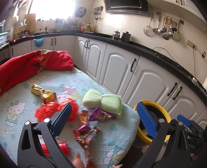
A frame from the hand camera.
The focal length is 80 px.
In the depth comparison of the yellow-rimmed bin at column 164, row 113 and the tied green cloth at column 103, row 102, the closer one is the tied green cloth.
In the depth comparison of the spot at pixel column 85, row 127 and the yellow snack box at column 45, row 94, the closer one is the spot at pixel column 85, row 127.
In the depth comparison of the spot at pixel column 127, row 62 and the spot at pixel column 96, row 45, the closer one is the spot at pixel column 127, row 62.
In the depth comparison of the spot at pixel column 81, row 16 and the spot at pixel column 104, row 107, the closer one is the spot at pixel column 104, row 107.
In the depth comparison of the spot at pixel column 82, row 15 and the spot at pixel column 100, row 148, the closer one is the spot at pixel column 100, row 148.
